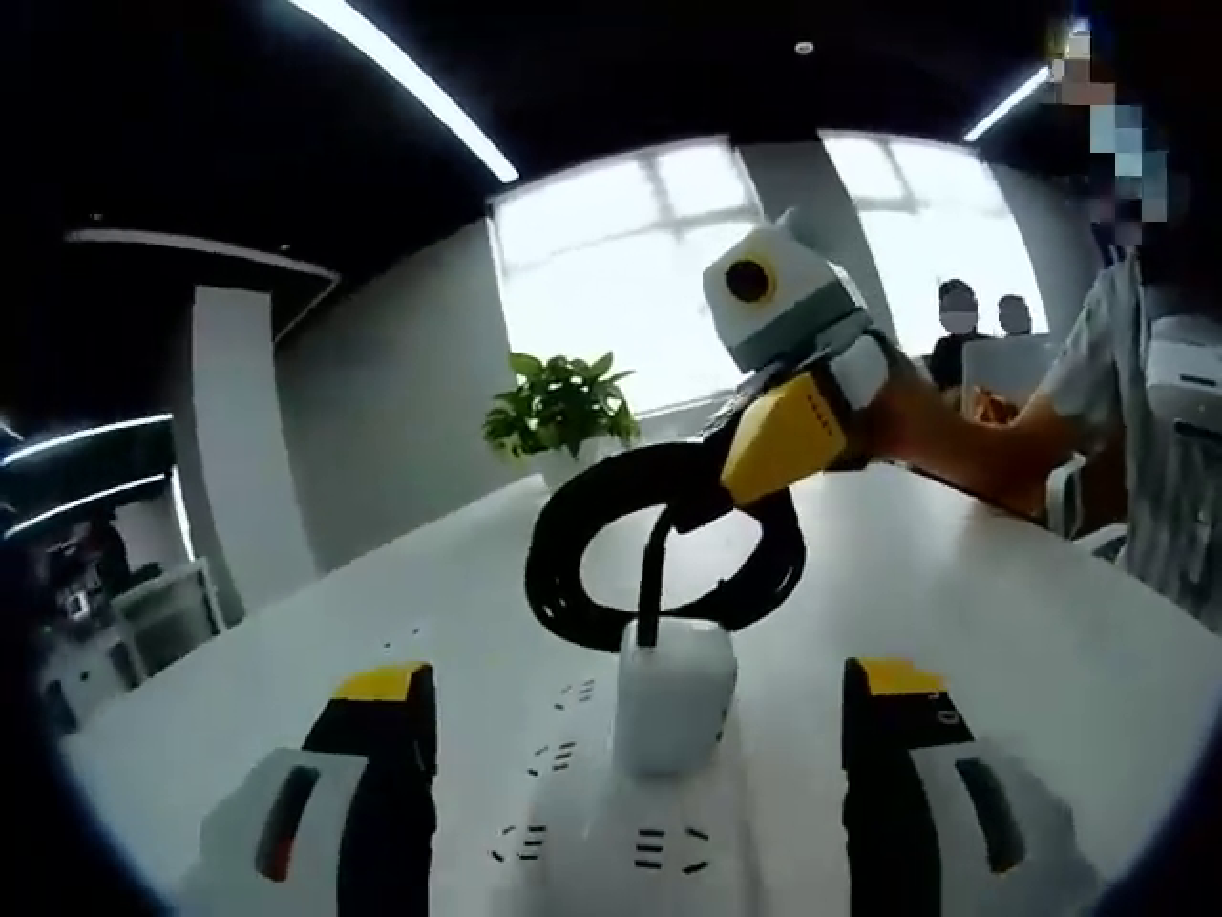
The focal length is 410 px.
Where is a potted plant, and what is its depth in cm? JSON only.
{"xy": [560, 405], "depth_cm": 89.2}
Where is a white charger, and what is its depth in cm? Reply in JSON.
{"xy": [673, 698], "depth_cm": 11.1}
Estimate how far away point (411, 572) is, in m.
0.615
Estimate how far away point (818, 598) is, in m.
0.261
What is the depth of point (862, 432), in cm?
19.5
